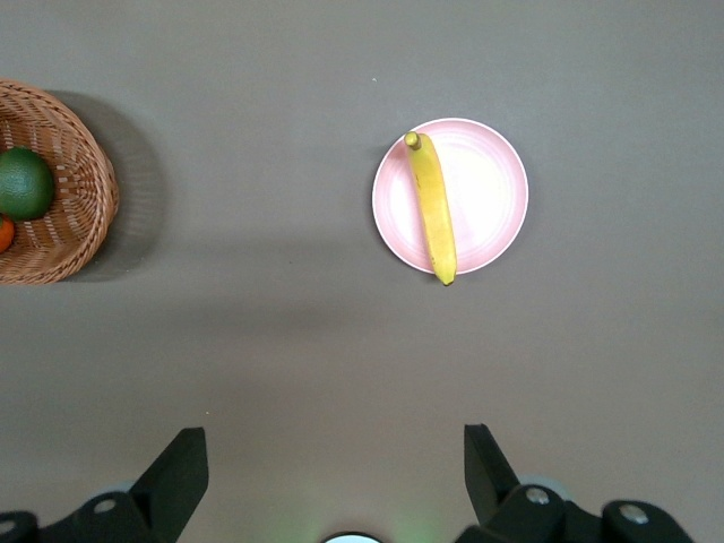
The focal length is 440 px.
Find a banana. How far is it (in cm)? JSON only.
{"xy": [421, 149], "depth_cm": 49.2}
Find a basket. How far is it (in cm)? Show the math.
Location: (57, 243)
Endpoints: (59, 101), (59, 279)
Span in the image = 279 − 101 = 178 px
Actual span ≈ 21.5 cm
Depth = focal length × actual span / span in the image = 440 × 21.5 / 178 = 53.1 cm
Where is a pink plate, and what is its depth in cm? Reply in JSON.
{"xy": [483, 172], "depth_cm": 56.1}
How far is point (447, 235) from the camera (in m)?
0.540
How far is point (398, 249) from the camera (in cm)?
57.8
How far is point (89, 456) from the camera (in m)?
0.676
